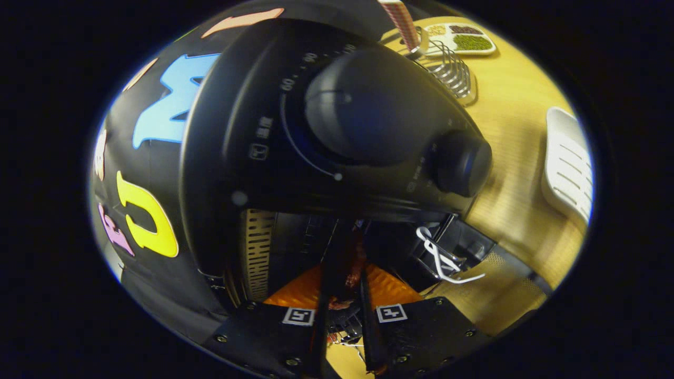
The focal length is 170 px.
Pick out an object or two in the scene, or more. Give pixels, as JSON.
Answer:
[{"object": "smaller knob", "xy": [461, 163]}, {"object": "food", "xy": [354, 268]}, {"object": "big knob", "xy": [368, 116]}, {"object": "open oven", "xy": [295, 157]}]

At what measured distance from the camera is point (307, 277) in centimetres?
9.0
